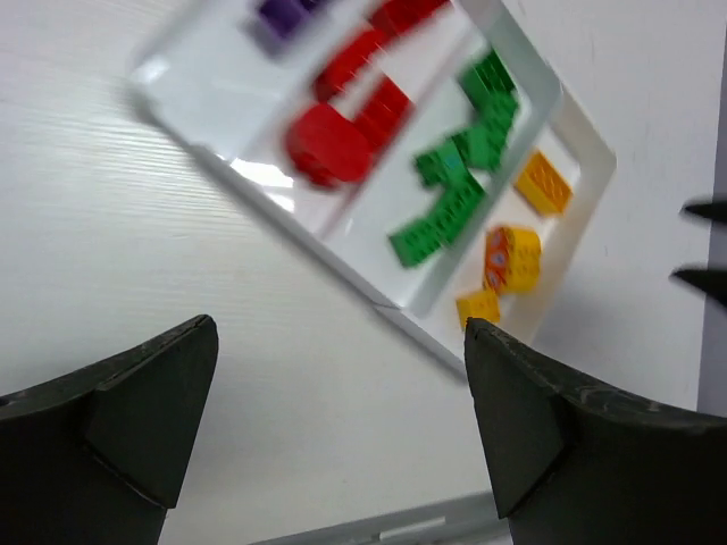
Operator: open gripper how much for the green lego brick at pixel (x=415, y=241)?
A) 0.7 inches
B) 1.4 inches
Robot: B)
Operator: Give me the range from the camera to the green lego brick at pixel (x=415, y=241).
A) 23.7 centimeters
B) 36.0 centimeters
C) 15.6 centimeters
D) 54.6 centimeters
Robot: B)
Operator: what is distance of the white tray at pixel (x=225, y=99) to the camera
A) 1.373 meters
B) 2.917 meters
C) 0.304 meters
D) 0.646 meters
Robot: C)
